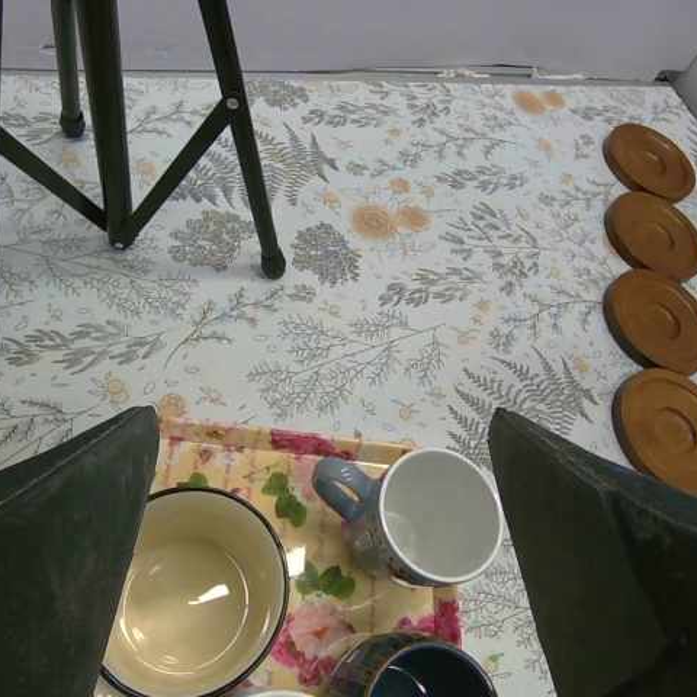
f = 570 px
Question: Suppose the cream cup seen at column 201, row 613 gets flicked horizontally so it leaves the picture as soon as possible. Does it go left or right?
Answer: left

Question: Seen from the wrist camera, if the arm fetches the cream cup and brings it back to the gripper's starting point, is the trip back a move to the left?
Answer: no

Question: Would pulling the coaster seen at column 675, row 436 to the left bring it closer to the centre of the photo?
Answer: yes

